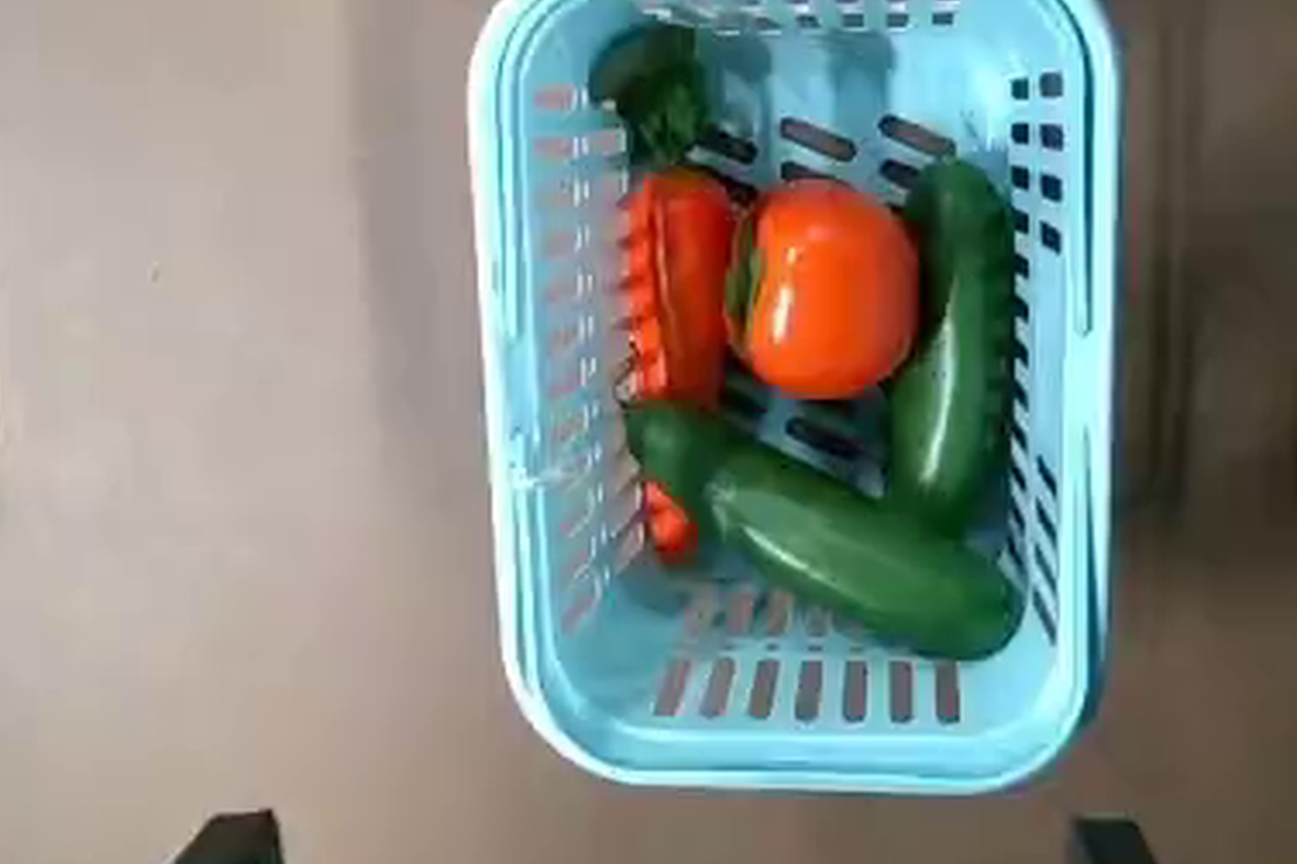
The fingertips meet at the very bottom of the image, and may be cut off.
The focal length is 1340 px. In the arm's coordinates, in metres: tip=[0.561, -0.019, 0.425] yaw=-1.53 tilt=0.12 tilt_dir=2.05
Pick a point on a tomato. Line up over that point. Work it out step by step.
Tomato: at (827, 290)
Going straight down, the gripper lands at: (838, 357)
Offset right in the picture ≈ -0.004 m
Offset up in the picture ≈ 0.024 m
Picture right, in the arm's axes = (cos(yaw), sin(yaw)) = (cos(-1.53), sin(-1.53)) = (0.041, -0.999)
Picture up, in the arm's axes = (-sin(yaw), cos(yaw)) = (0.999, 0.041)
Move = offset right × picture right + offset up × picture up = -0.004 × (0.041, -0.999) + 0.024 × (0.999, 0.041) = (0.024, 0.005) m
Target = tip + move = (0.561, -0.019) + (0.024, 0.005) = (0.585, -0.014) m
Length of the move = √(0.024² + 0.005²) = 0.025 m
Lined up already (within 0.02 m)? 0.025 ≥ 0.02, so no
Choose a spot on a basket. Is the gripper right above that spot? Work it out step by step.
Basket: at (872, 49)
Going straight down, the gripper lands at: (838, 357)
Offset right in the picture ≈ 0.011 m
Offset up in the picture ≈ 0.115 m
Picture right, in the arm's axes = (cos(yaw), sin(yaw)) = (cos(-1.53), sin(-1.53)) = (0.041, -0.999)
Picture up, in the arm's axes = (-sin(yaw), cos(yaw)) = (0.999, 0.041)
Move = offset right × picture right + offset up × picture up = 0.011 × (0.041, -0.999) + 0.115 × (0.999, 0.041) = (0.115, -0.006) m
Target = tip + move = (0.561, -0.019) + (0.115, -0.006) = (0.676, -0.025) m
Length of the move = √(0.115² + (-0.006)²) = 0.115 m
Lined up (within 0.02 m)? 0.115 ≥ 0.02, so no
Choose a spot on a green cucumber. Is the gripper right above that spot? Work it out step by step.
Green cucumber: at (841, 549)
Going straight down, the gripper lands at: (838, 357)
Offset right in the picture ≈ 0.001 m
Offset up in the picture ≈ -0.072 m
Picture right, in the arm's axes = (cos(yaw), sin(yaw)) = (cos(-1.53), sin(-1.53)) = (0.041, -0.999)
Picture up, in the arm's axes = (-sin(yaw), cos(yaw)) = (0.999, 0.041)
Move = offset right × picture right + offset up × picture up = 0.001 × (0.041, -0.999) + (-0.072) × (0.999, 0.041) = (-0.072, -0.004) m
Target = tip + move = (0.561, -0.019) + (-0.072, -0.004) = (0.489, -0.023) m
Length of the move = √((-0.072)² + (-0.004)²) = 0.072 m
Lined up (within 0.02 m)? 0.072 ≥ 0.02, so no
